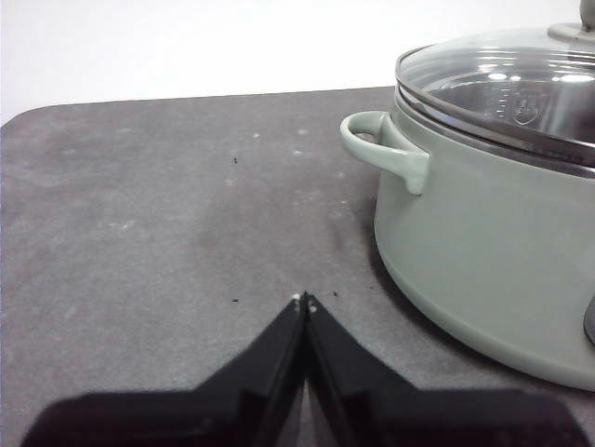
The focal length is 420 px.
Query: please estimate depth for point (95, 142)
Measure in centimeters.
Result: 57.4cm
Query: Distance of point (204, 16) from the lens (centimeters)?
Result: 69.1cm
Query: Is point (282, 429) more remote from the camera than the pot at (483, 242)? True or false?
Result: false
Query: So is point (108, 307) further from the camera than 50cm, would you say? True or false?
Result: false
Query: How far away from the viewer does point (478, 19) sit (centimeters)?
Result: 75.1cm
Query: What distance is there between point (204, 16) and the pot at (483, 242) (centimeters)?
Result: 64.4cm
